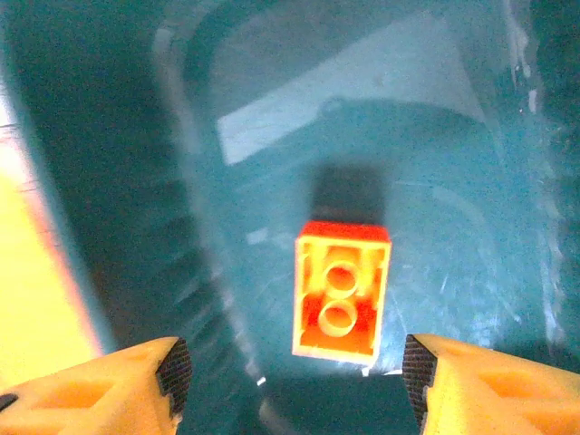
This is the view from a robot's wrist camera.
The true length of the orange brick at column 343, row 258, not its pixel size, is 51 millimetres.
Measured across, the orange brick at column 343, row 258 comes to 32 millimetres.
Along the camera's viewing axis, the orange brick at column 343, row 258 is 129 millimetres out.
